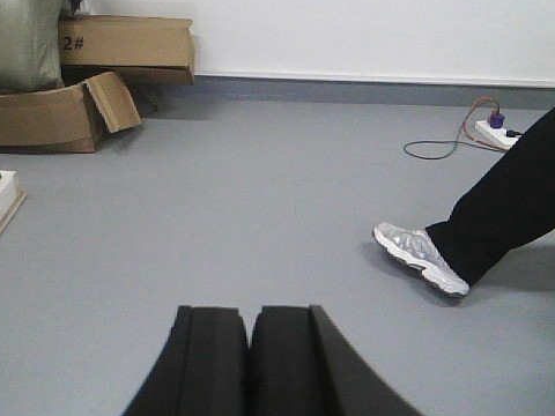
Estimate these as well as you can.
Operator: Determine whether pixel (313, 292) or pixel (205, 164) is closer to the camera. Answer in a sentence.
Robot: Between pixel (313, 292) and pixel (205, 164), the one that comes first in depth is pixel (313, 292).
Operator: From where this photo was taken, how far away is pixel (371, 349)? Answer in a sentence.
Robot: Judging by eye, pixel (371, 349) is 1.33 m from the camera.
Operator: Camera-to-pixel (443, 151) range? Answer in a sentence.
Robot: The distance between the lens and pixel (443, 151) is 2.20 m.
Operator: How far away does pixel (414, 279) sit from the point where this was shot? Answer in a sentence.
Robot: Relative to the camera, pixel (414, 279) sits at a depth of 1.56 m.
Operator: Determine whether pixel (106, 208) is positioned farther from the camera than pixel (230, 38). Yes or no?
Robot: No
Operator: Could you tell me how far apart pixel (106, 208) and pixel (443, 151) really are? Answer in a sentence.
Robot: The Euclidean distance from pixel (106, 208) to pixel (443, 151) measures 1.25 m.
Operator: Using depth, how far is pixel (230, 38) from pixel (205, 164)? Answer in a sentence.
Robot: Pixel (230, 38) and pixel (205, 164) sit about 0.68 m from each other.
